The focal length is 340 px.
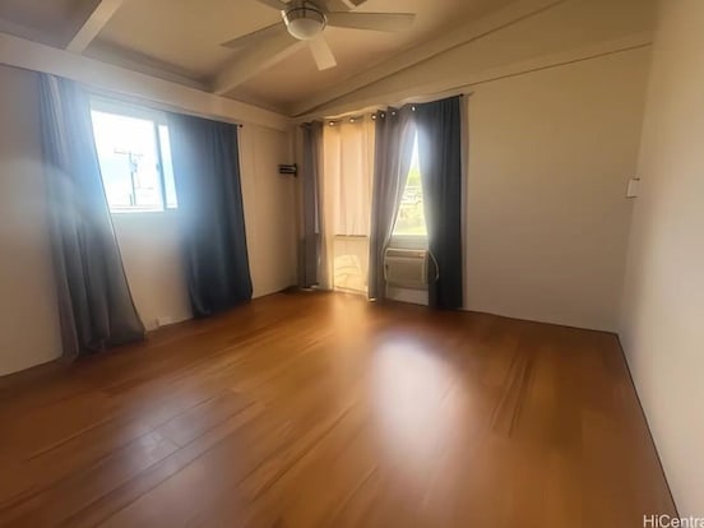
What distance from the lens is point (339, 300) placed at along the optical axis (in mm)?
4540

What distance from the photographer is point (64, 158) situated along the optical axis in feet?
8.67

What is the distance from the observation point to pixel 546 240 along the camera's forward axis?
11.3ft

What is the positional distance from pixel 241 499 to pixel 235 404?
0.76 meters

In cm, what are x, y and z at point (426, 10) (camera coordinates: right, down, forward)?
(66, -226, 306)

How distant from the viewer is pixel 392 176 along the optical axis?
13.5ft

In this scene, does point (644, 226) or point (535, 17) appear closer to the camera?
point (644, 226)

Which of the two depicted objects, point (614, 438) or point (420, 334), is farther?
point (420, 334)

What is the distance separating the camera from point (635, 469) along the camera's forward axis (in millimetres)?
1627

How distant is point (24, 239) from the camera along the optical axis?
2.56 metres

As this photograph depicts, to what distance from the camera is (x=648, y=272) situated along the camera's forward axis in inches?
90.4

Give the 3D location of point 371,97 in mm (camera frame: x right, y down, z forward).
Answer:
(227, -2027, 4145)

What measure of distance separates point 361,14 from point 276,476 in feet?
9.01

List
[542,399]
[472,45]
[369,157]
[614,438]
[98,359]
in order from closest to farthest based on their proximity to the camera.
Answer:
[614,438] < [542,399] < [98,359] < [472,45] < [369,157]

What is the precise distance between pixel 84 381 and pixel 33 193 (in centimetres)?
155

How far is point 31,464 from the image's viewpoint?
1605 mm

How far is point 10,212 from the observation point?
2474 mm

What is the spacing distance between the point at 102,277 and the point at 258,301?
6.24ft

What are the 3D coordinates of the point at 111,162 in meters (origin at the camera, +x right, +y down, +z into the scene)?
(-2.31, -0.97, 3.14)

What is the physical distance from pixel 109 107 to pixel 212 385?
8.99 feet

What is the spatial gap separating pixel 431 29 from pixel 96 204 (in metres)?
3.56

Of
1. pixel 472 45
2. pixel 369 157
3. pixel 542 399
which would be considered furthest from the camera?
pixel 369 157

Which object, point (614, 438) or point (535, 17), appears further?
point (535, 17)
